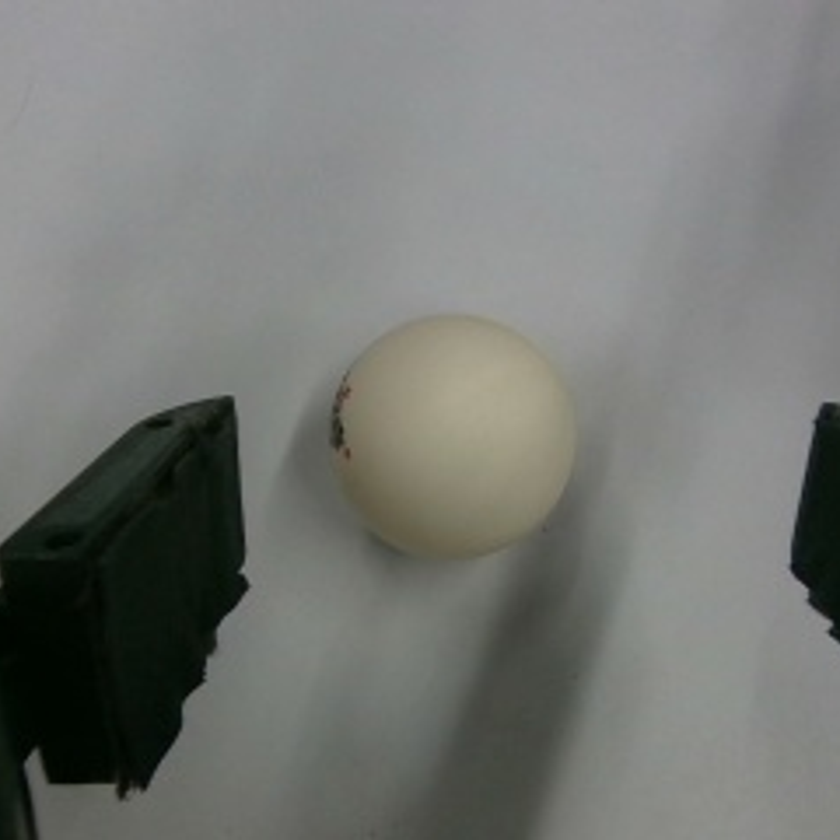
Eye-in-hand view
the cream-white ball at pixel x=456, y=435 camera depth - 10.8 cm.
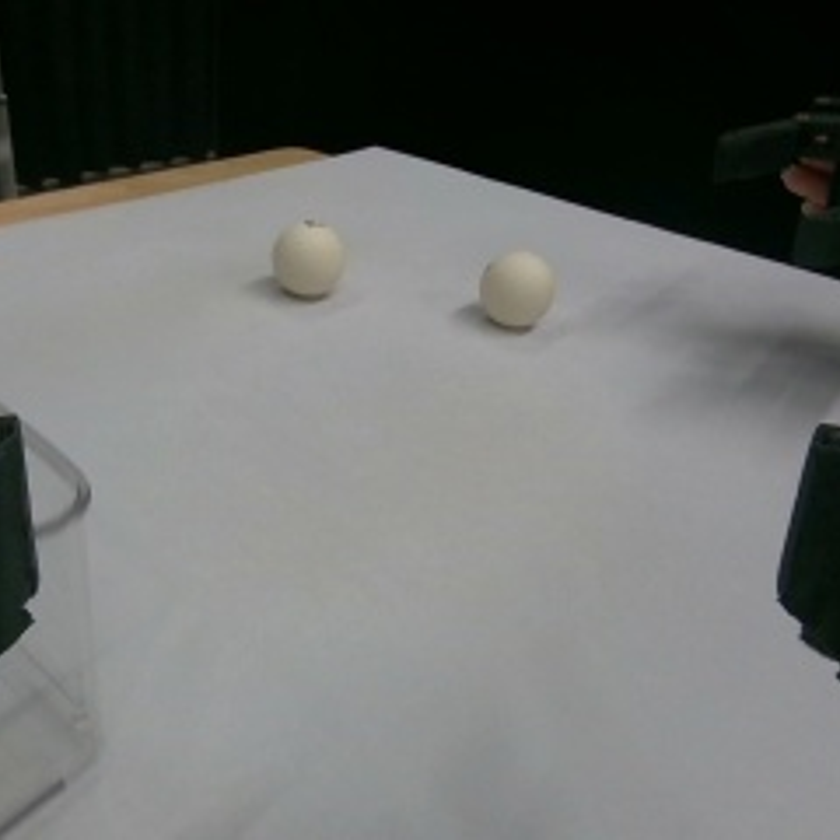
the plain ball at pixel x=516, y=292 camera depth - 39.7 cm.
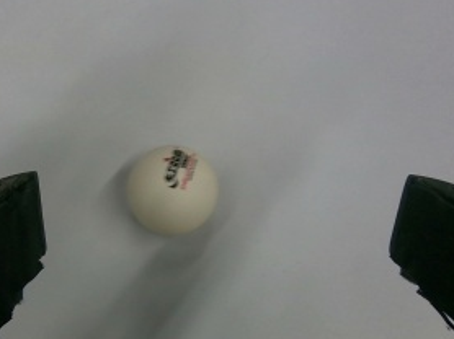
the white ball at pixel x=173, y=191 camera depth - 14.0 cm.
